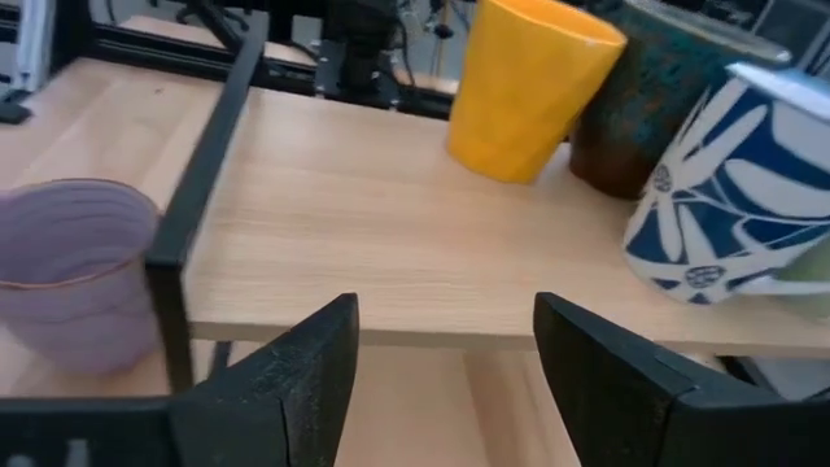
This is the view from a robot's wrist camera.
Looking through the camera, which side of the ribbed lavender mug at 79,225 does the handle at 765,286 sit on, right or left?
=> right
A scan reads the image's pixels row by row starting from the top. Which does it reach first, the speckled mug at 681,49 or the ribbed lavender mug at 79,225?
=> the speckled mug
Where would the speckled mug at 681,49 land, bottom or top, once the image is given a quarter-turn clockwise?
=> bottom
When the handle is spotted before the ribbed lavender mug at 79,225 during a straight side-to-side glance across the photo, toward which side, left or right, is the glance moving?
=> left
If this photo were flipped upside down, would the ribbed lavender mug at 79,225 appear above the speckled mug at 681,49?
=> yes
